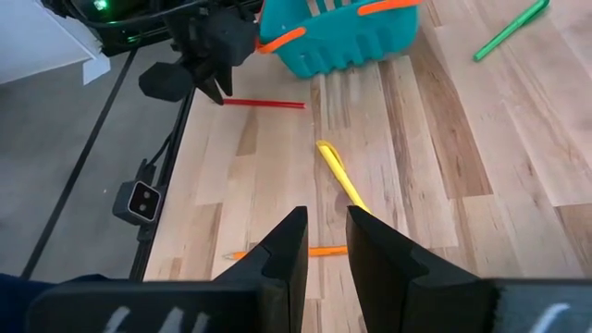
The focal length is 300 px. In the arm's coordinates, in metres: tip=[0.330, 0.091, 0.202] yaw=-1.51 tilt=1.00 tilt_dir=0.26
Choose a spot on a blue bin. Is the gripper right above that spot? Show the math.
Blue bin: at (348, 38)
Spot straight below the gripper: (381, 314)
Gap right in the image ≈ 0.010 m, ignoring height (the point only appears left of the landing spot because of the viewpoint)
Gap up in the image ≈ 0.300 m
Image right, in the arm's axes = (cos(yaw), sin(yaw)) = (cos(-1.51), sin(-1.51)) = (0.061, -0.998)
Image up, in the arm's axes = (-sin(yaw), cos(yaw)) = (0.998, 0.061)
Move = gap right · image right + gap up · image up = 0.010 · (0.061, -0.998) + 0.300 · (0.998, 0.061) = (0.300, 0.008) m
Target = tip + move = (0.330, 0.091) + (0.300, 0.008) = (0.630, 0.099) m
Length of the move = √(0.300² + 0.008²) = 0.300 m
Lined up (within 0.02 m)? 0.300 ≥ 0.02, so no
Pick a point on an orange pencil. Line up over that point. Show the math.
Orange pencil: at (324, 251)
Spot straight below the gripper: (381, 314)
Gap right in the image ≈ -0.050 m
Gap up in the image ≈ 0.061 m
Image right, in the arm's axes = (cos(yaw), sin(yaw)) = (cos(-1.51), sin(-1.51)) = (0.061, -0.998)
Image up, in the arm's axes = (-sin(yaw), cos(yaw)) = (0.998, 0.061)
Move = gap right · image right + gap up · image up = -0.050 · (0.061, -0.998) + 0.061 · (0.998, 0.061) = (0.058, 0.054) m
Target = tip + move = (0.330, 0.091) + (0.058, 0.054) = (0.388, 0.145) m
Length of the move = √(0.058² + 0.054²) = 0.079 m
Lined up before the move (within 0.02 m)? 0.079 ≥ 0.02, so no
